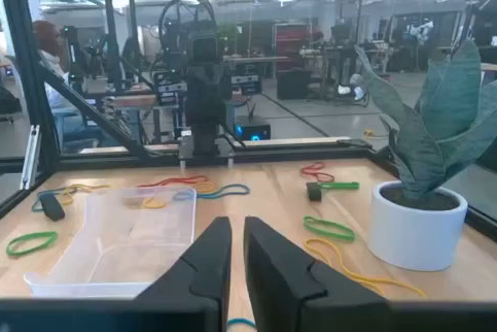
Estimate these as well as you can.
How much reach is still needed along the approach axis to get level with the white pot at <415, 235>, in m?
Approximately 0.229 meters

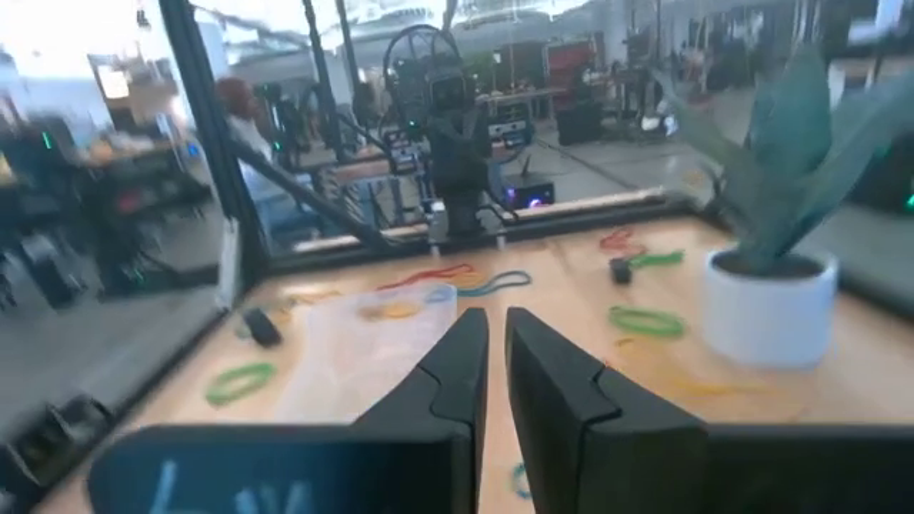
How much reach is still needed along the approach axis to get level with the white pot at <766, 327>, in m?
Approximately 0.225 meters

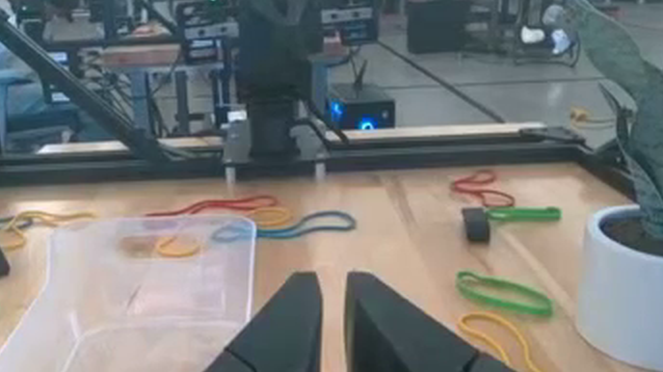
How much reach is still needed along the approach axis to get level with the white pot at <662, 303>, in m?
Approximately 0.230 meters

